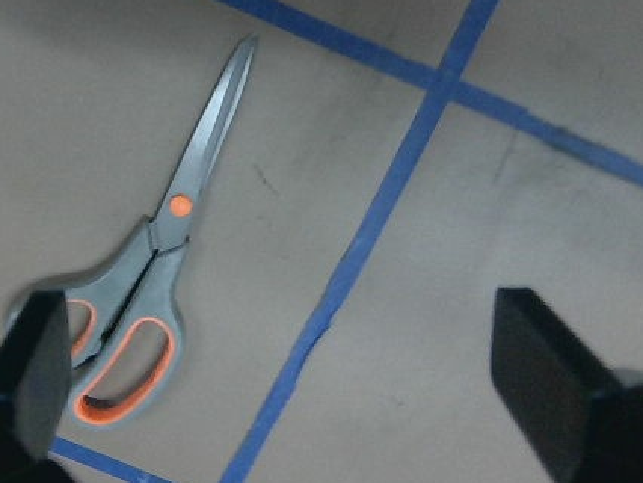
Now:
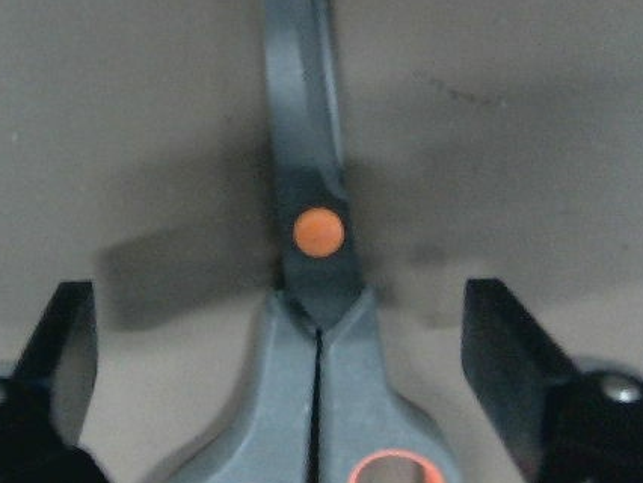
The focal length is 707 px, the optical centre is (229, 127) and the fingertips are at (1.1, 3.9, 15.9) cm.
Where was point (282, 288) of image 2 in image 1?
[152, 222]
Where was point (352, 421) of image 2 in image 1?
[149, 296]
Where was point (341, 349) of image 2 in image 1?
[162, 261]
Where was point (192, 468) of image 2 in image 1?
[66, 283]
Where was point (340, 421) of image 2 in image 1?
[144, 293]
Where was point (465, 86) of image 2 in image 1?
[270, 181]
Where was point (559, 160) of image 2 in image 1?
[293, 235]
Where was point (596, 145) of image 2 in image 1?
[310, 237]
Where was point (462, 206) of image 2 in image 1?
[245, 230]
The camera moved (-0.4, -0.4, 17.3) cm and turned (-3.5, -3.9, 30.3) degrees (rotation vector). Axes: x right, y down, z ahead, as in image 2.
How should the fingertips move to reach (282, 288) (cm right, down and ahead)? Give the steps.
Same point in image 1: (152, 222)
Lens distortion: small
Corrected for the turn = (152, 222) rotated by (3.5, 3.9, -30.3) degrees = (245, 193)
Parallax in y = 193 - 288 = -95 px
Pixels from centre = 193 - 127 = 66 px
Depth = (focal length · move down - pixels from centre · move ahead) / parallax = (707 · (-0.4) - 66 · 17.3) / (-95) = (-282.8 - 1141.8) / (-95) = -1424.6 / (-95) = 15.0 cm
Right of the camera = (x - centre x) · depth / focal length = (282 - 229) · 15.0 / 707 = 1.1 cm
Down from the camera = (y - centre y) · depth / focal length = (288 - 127) · 15.0 / 707 = 3.4 cm
From the fingertips = (right, down, depth) - fingertips = (1.1, 3.4, 15.0) - (1.1, 3.9, 15.9) = (0.0, -0.5, -0.9) cm
If I closed now, would that point be between the fingertips? yes
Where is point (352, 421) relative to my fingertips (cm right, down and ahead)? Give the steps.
Same point in image 1: (149, 296)
Lens distortion: small
Corrected for the turn = (149, 296) rotated by (3.5, 3.9, -30.3) degrees = (280, 257)
Parallax in y = 257 - 421 = -164 px
Pixels from centre = 257 - 127 = 130 px
Depth = (focal length · move down - pixels from centre · move ahead) / parallax = (707 · (-0.4) - 130 · 17.3) / (-164) = (-282.8 - 2249) / (-164) = -2531.8 / (-164) = 15.4 cm
Right of the camera = (x - centre x) · depth / focal length = (352 - 229) · 15.4 / 707 = 2.7 cm
Down from the camera = (y - centre y) · depth / focal length = (421 - 127) · 15.4 / 707 = 6.4 cm
From the fingertips = (right, down, depth) - fingertips = (2.7, 6.4, 15.4) - (1.1, 3.9, 15.9) = (1.6, 2.5, -0.5) cm
If I closed now, would that point be between the fingertips? no
